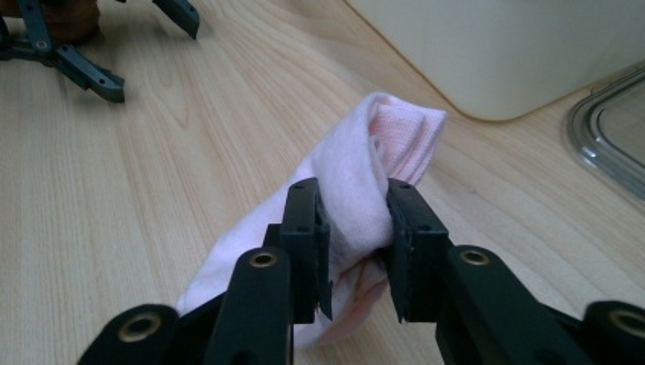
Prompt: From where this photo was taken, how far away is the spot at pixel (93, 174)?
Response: 0.199 m

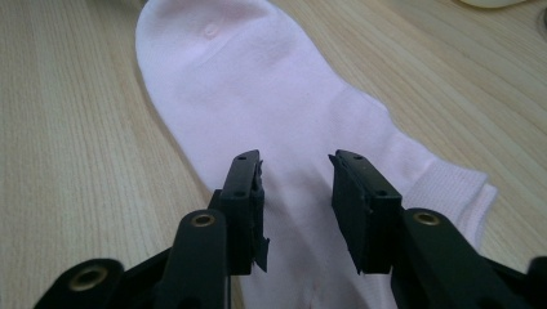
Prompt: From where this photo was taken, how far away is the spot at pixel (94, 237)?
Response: 0.104 m

